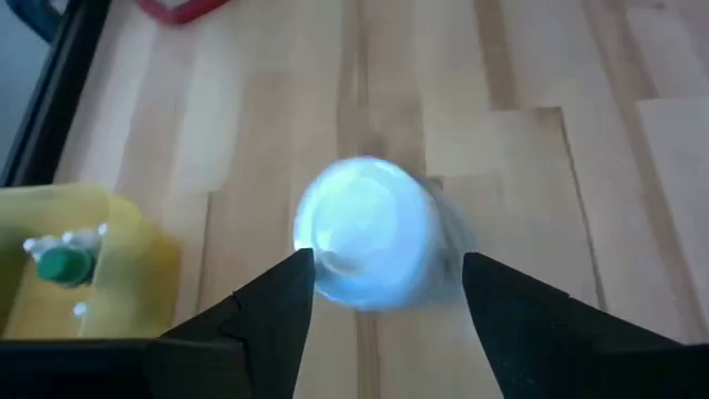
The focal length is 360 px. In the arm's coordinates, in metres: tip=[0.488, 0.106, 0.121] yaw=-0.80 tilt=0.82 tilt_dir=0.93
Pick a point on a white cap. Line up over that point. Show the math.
White cap: at (365, 234)
Where the gripper would land: (394, 276)
Gap right in the picture ~ -0.009 m
Gap up in the picture ~ 0.015 m
Picture right, in the arm's axes = (cos(yaw), sin(yaw)) = (cos(-0.80), sin(-0.80)) = (0.697, -0.717)
Picture up, in the arm's axes = (-sin(yaw), cos(yaw)) = (0.717, 0.697)
Move = gap right * picture right + gap up * picture up = -0.009 * (0.697, -0.717) + 0.015 * (0.717, 0.697) = (0.004, 0.017) m
New position = tip + move = (0.488, 0.106) + (0.004, 0.017) = (0.492, 0.123) m
Length of the move = sqrt(0.004**2 + 0.017**2) = 0.017 m
Already lined up (within 0.02 m)? 0.017 < 0.02, so yes
